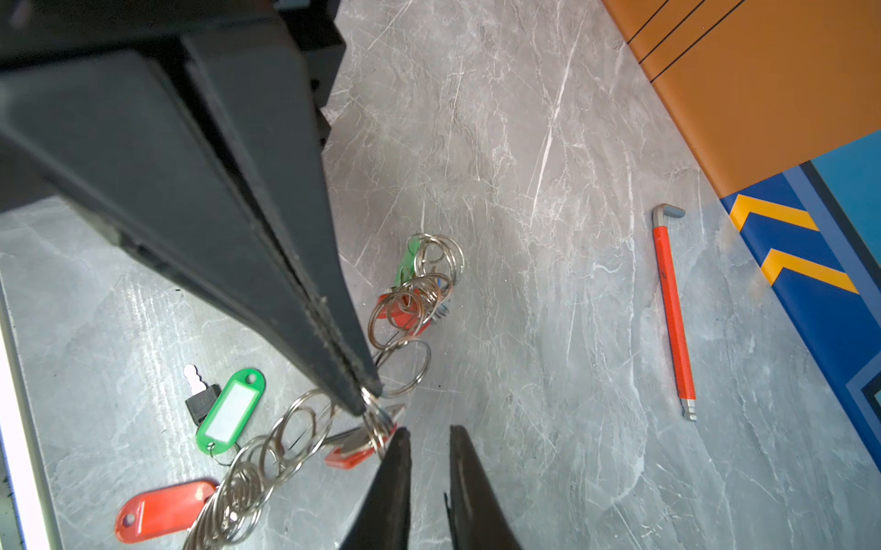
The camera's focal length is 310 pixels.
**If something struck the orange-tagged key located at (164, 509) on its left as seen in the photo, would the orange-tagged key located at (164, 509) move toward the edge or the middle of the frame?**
the middle

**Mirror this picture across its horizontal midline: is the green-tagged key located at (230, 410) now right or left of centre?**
left

